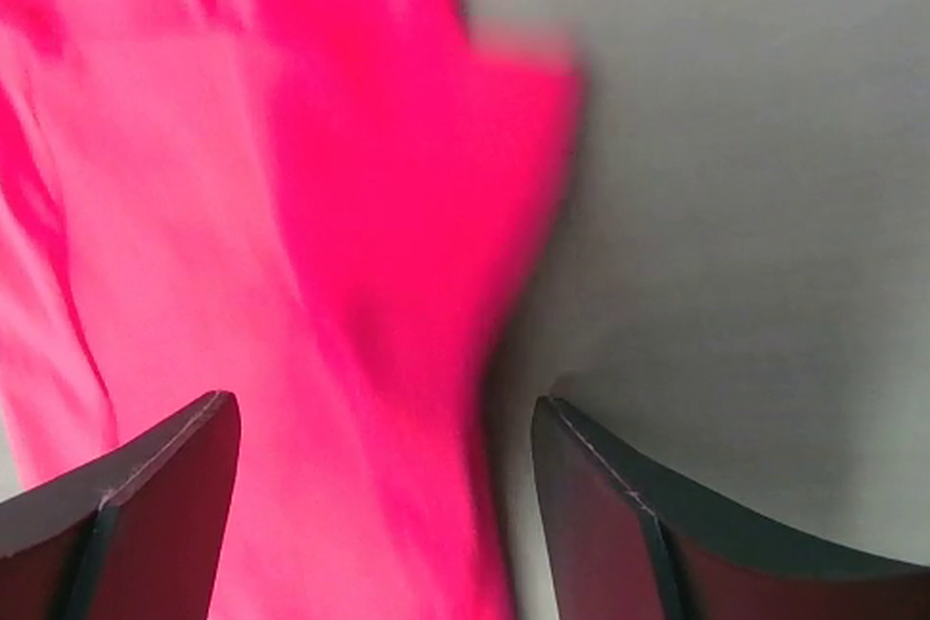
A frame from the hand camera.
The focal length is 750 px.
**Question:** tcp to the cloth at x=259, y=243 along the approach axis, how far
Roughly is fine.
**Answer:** The fingertips would draw even with the cloth at x=259, y=243 after a forward move of 0.06 metres.

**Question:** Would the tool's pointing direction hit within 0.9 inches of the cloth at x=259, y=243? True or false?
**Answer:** false

